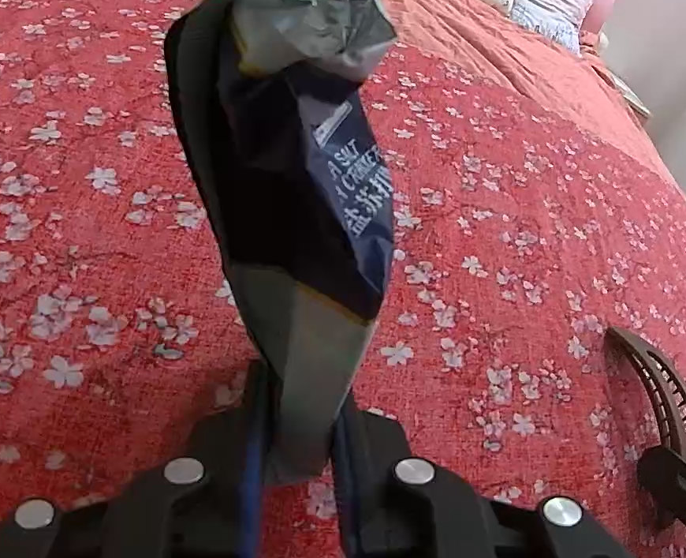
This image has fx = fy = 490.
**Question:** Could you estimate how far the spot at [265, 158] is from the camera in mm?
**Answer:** 75

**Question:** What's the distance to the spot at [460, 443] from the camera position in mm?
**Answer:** 143

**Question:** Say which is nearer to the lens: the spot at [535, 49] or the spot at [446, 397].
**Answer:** spot at [446, 397]

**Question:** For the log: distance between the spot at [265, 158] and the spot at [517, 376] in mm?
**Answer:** 134

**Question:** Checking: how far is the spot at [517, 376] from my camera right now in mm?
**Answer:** 169

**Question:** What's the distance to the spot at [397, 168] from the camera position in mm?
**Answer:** 217

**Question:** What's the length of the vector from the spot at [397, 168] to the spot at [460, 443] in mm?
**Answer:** 126

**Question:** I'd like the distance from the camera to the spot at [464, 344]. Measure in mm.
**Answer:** 167

